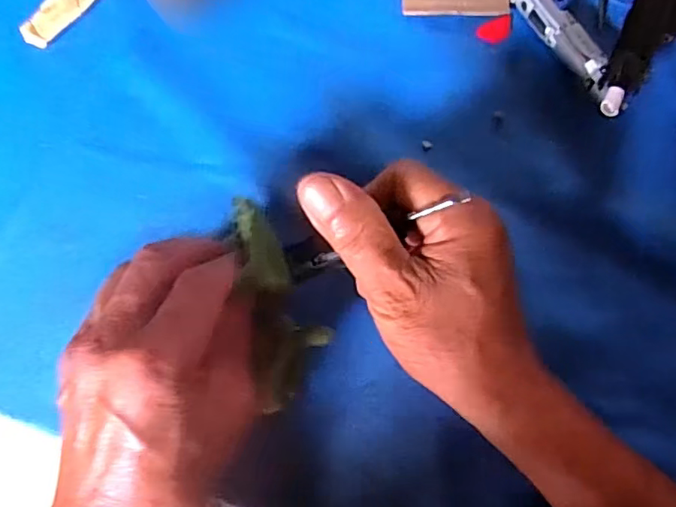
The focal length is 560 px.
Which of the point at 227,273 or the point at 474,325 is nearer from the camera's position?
the point at 474,325

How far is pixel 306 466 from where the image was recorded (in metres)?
0.291

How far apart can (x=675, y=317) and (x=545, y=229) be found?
0.084 m

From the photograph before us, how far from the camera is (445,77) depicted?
0.347 metres

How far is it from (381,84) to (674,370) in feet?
0.773

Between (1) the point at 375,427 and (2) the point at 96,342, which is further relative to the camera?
(1) the point at 375,427

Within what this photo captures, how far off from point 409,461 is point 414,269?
0.371 feet

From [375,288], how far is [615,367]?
14.3 cm

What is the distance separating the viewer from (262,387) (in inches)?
11.09

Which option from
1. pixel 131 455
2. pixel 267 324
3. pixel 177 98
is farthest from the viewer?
pixel 177 98

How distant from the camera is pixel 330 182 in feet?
0.785

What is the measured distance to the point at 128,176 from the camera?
360 mm

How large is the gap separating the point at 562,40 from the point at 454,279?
0.180 meters

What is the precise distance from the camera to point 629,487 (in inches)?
8.53

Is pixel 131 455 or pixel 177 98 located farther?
pixel 177 98

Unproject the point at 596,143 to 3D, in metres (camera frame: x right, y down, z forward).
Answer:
(0.153, -0.065, 0.319)

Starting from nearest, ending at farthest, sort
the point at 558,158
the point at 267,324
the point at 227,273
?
1. the point at 227,273
2. the point at 267,324
3. the point at 558,158

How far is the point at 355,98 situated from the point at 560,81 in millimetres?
126

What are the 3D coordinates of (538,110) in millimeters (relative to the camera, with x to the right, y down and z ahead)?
(122, -87, 333)

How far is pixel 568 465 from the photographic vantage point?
21.9cm

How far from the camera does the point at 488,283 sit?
23.4 centimetres

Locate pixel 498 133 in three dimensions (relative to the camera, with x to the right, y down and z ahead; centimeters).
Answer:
(9.7, -7.2, 33.3)

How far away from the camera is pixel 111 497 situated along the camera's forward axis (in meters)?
0.233
